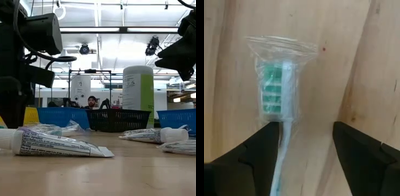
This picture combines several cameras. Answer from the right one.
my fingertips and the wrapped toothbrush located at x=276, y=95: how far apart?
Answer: 30 millimetres, roughly.
